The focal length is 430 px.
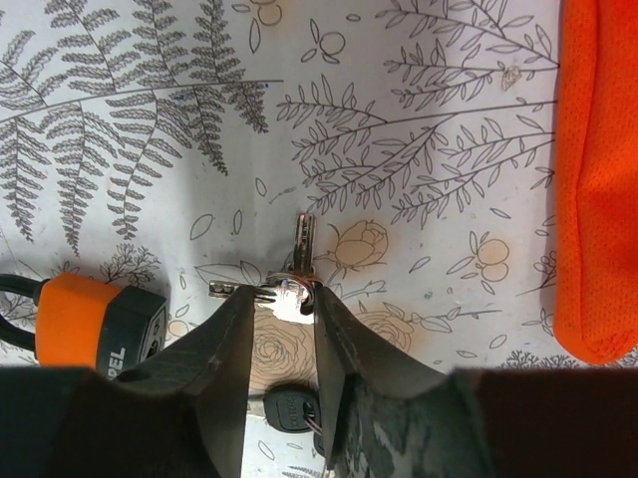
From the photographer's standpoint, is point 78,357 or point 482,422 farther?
point 78,357

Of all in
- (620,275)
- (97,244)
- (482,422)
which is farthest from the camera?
(97,244)

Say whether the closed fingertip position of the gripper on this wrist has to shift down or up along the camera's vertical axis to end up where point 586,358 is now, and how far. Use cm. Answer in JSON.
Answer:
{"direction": "down", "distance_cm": 2.1}

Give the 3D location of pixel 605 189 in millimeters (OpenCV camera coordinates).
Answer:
(82, -14, 129)

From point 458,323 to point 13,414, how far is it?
15.2cm

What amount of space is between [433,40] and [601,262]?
0.263 ft

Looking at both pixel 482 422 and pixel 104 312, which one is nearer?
pixel 482 422

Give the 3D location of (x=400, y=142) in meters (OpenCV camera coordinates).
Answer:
(0.025, -0.030, 0.136)

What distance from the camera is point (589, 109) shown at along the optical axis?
12.4cm

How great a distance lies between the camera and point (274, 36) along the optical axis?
0.408 feet

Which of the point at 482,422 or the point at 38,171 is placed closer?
the point at 482,422

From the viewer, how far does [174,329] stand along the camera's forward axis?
6.58 inches

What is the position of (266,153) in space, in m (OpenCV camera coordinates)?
(-0.017, -0.027, 0.138)

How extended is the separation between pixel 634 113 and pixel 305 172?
90 mm

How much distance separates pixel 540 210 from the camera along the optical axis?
0.473 ft

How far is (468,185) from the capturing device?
0.463 ft

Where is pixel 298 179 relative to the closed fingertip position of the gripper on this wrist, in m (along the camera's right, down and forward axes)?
(0.005, -0.039, -0.007)

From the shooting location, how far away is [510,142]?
13.6 centimetres

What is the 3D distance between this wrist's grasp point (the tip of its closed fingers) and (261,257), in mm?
16

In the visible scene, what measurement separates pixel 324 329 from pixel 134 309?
0.071 meters

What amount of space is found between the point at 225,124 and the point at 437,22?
68 mm

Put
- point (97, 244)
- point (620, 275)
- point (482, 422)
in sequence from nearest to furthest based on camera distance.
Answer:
1. point (482, 422)
2. point (620, 275)
3. point (97, 244)

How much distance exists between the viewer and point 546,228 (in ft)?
0.481

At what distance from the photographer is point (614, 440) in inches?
1.28

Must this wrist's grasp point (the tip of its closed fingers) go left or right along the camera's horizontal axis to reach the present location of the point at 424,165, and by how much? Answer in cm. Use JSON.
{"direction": "right", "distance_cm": 4.5}

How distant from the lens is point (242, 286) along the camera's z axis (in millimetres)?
150

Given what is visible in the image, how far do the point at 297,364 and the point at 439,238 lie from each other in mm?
74
